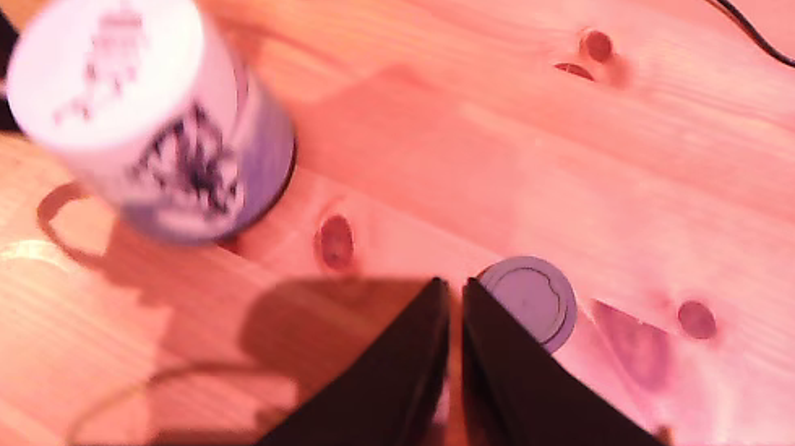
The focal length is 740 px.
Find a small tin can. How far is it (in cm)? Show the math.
Pixel: (127, 85)
Edge pixels: (47, 4), (259, 217)
Size in the image = √((259 - 47)² + (217 - 4)²) = 301 px
True size ≈ 11.4 cm
Distance from the camera = focal length × true size / size in the image = 740 × 11.4 / 301 = 28.0 cm
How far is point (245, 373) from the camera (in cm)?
30.1
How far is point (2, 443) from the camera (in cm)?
29.8
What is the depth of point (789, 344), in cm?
28.6
